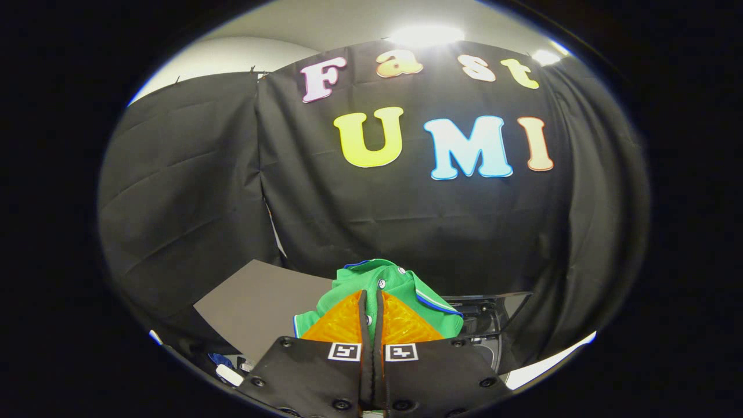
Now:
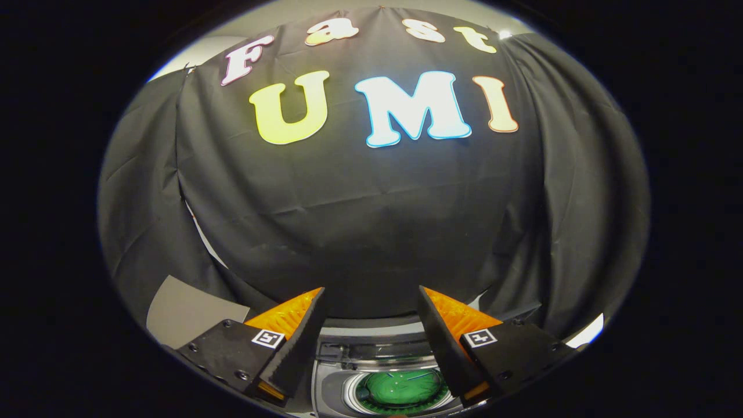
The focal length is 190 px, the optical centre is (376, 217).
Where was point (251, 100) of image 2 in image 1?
[335, 123]
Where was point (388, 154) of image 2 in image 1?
[446, 186]
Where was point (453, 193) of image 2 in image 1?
[494, 220]
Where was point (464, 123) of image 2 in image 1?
[507, 164]
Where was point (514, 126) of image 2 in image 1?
[549, 165]
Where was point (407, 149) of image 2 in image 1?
[462, 183]
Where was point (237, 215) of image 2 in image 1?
[312, 219]
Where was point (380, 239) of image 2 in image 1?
[432, 252]
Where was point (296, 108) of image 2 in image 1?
[375, 138]
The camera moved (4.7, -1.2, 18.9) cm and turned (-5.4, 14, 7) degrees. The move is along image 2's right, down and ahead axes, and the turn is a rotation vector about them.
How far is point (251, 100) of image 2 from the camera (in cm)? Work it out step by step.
Match in image 1: (335, 123)
Lens distortion: too large to triangulate
Depth by eye ≈ 47.8 cm
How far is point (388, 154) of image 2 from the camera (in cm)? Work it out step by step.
Match in image 1: (446, 186)
Lens distortion: too large to triangulate
Depth by eye ≈ 59.8 cm
